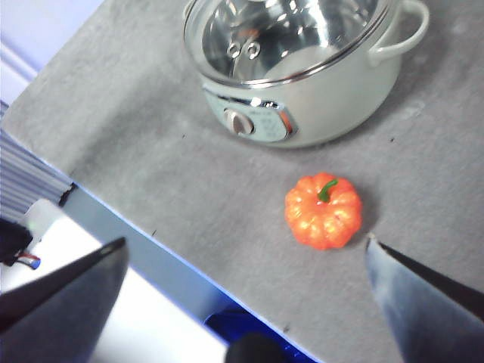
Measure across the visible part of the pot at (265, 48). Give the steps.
Physical span ≈ 22.4 cm
Edge pixels: (200, 73), (398, 73)
Span in pixels = 398 - 200 = 198 px
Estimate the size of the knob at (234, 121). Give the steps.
Physical span ≈ 3.7 cm
Edge pixels: (224, 116), (253, 130)
Span in pixels = √((253 - 224)² + (130 - 116)²) = 32 px
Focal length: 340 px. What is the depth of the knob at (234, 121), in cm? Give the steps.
Depth = focal length · physical span / span in pixels = 340 · 3.7 / 32 = 39.3 cm
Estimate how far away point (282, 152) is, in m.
0.454
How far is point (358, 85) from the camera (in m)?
0.352
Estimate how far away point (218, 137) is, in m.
0.506
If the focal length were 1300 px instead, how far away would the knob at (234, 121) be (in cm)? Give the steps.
Depth = focal length · physical span / span in pixels = 1300 · 3.7 / 32 = 150.3 cm
